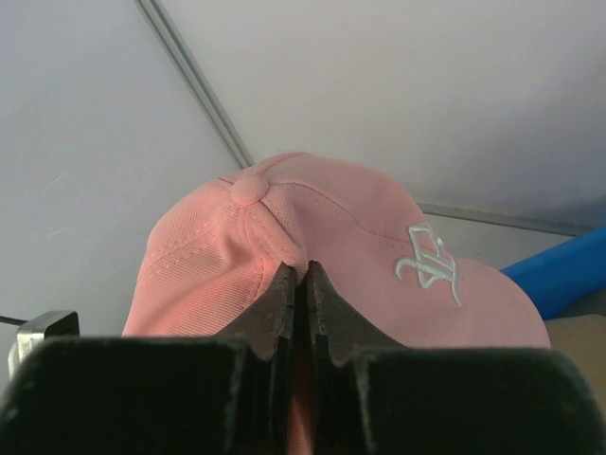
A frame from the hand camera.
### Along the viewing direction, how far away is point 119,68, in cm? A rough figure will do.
65 centimetres

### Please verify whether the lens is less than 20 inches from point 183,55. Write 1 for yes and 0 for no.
0

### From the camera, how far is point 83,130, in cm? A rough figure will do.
62 centimetres

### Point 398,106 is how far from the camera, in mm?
595 millimetres

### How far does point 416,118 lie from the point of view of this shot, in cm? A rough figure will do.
60 centimetres

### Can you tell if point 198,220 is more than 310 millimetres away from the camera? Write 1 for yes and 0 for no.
0

